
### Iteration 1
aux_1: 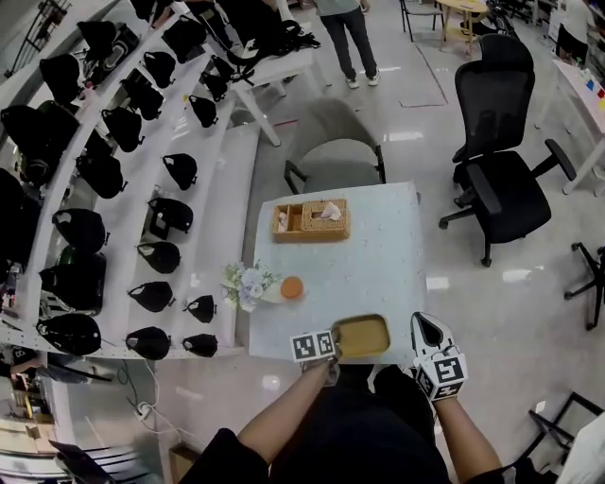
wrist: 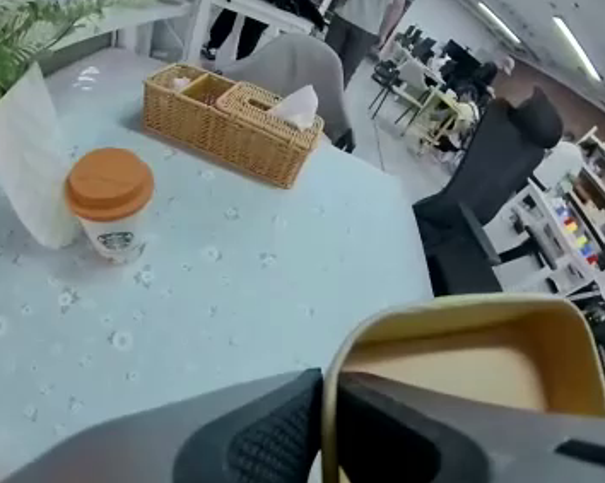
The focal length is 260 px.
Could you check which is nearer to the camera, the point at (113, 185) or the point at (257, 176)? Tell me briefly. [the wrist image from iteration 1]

I'd say the point at (113, 185).


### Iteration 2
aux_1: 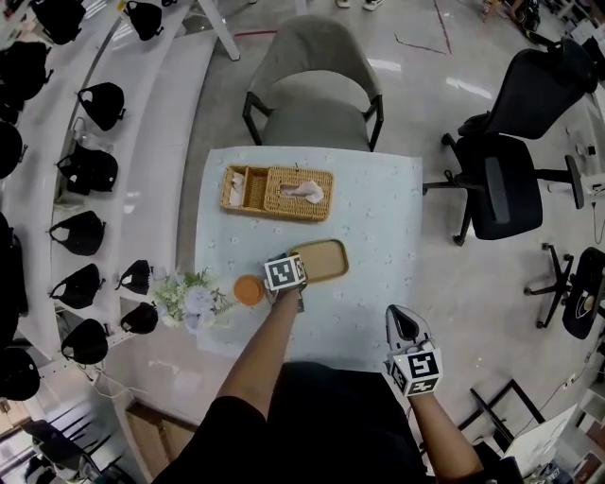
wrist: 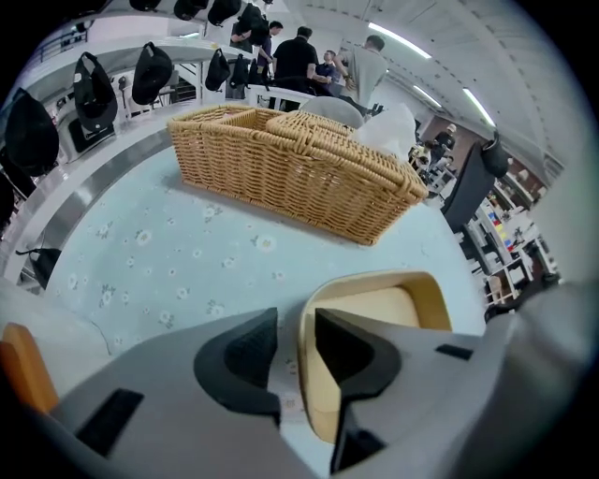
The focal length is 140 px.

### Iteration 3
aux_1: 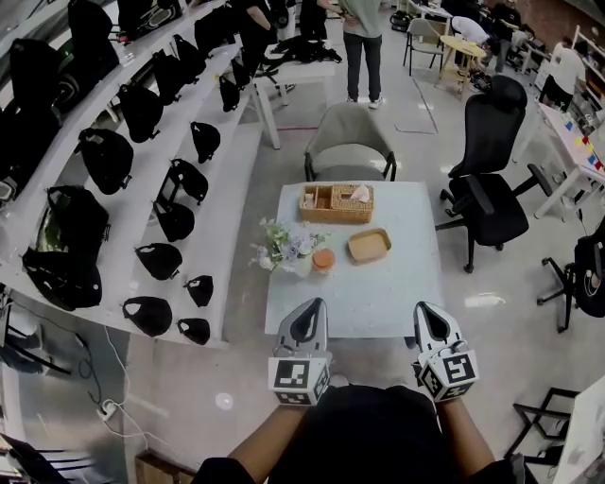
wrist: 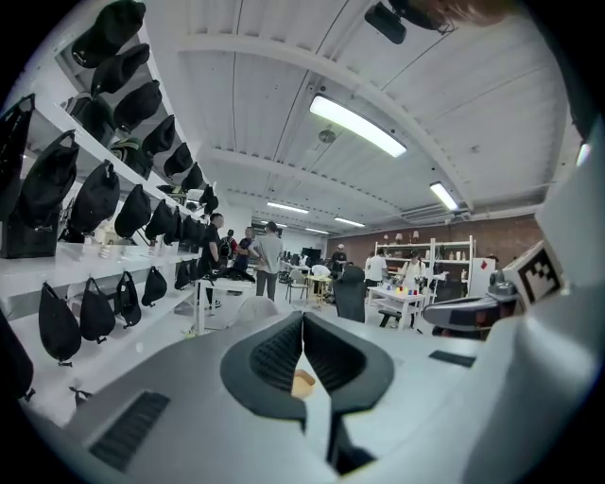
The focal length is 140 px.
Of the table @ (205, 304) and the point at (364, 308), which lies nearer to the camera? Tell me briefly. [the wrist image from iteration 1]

It's the table @ (205, 304).

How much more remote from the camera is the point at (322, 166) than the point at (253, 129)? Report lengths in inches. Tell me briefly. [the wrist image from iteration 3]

32.0 inches farther.

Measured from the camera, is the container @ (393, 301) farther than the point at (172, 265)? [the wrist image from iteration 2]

Yes.

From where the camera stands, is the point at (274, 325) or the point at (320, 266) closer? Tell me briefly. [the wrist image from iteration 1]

The nearer one is the point at (274, 325).

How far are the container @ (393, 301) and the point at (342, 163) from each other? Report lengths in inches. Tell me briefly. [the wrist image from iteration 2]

Estimated: 6.5 inches.

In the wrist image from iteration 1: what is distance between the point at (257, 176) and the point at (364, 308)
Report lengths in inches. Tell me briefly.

My estimate is 11.8 inches.

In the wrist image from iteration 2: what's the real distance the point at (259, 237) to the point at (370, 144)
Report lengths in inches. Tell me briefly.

That's roughly 6.5 inches.

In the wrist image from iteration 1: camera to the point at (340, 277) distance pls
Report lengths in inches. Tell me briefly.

15.9 inches.

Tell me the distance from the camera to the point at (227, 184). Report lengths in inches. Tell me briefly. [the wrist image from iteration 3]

Approximately 151.2 inches.

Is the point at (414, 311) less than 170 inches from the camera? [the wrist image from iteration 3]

Yes.

